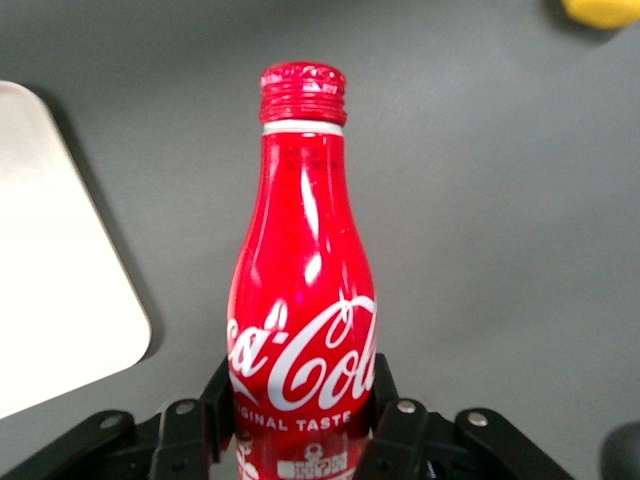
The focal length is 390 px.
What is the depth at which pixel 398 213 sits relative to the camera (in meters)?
0.356

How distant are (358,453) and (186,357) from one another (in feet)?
0.917

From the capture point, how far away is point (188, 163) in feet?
1.123

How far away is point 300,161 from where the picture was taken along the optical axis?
11.5 cm

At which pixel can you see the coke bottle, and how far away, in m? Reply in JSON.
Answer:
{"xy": [301, 310], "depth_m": 0.109}

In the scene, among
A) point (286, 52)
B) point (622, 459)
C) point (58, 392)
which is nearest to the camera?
point (286, 52)

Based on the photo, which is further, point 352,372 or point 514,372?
point 514,372

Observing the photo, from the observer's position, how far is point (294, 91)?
114 millimetres

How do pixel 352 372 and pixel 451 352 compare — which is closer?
pixel 352 372

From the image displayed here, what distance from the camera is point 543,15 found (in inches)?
13.42

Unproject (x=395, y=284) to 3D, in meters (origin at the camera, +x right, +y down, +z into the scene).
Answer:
(0.067, 0.042, 0.363)

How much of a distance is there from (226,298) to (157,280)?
0.065 metres

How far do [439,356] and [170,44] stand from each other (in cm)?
37.6

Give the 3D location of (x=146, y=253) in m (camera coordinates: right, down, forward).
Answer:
(-0.162, 0.012, 0.350)

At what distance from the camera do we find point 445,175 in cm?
35.3

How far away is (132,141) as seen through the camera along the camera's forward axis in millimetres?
338

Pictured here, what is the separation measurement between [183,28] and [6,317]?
305mm

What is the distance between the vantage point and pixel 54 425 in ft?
1.195
